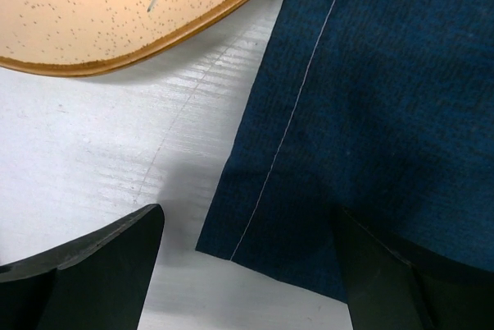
In terms of the image's left and right, which way does the round plate at (x=71, y=25) go to reach the blue cloth at (x=385, y=111)?
right
In the displayed image, does the blue cloth at (x=385, y=111) lie down or up relative to the round plate at (x=71, y=25)?
down
